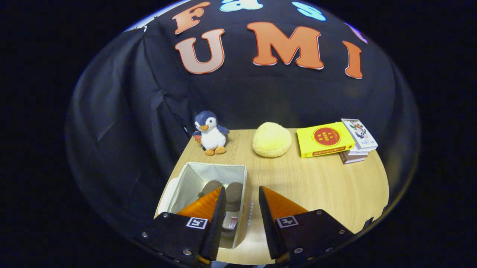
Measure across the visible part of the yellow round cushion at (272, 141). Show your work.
Actual size ≈ 15.9 cm
Edges: (254, 132), (288, 149)
Size in pixels = √((288 − 254)² + (149 − 132)²) = 38 px
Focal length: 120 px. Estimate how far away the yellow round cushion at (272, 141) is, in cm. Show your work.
Distance = focal length × actual size ÷ size in pixels = 120 × 15.9 ÷ 38 = 50.2 cm
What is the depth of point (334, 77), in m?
0.428
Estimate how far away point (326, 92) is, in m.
0.507
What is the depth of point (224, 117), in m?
0.794
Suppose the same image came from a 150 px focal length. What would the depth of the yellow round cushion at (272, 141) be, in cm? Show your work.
Distance = focal length × actual size ÷ size in pixels = 150 × 15.9 ÷ 38 = 62.8 cm
